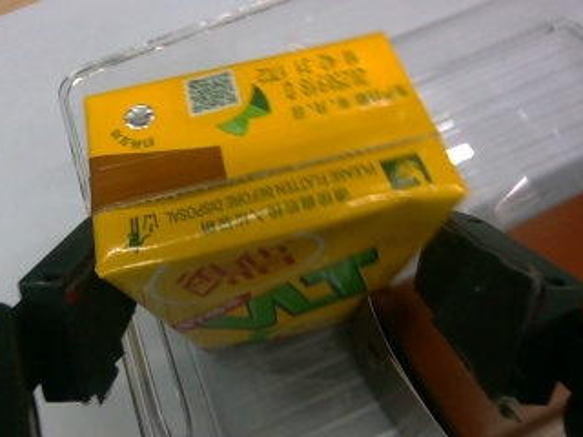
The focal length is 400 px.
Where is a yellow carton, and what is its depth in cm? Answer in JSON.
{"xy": [277, 186], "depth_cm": 6.7}
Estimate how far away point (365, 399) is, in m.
0.154
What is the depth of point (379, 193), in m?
0.065
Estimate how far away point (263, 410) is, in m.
0.156
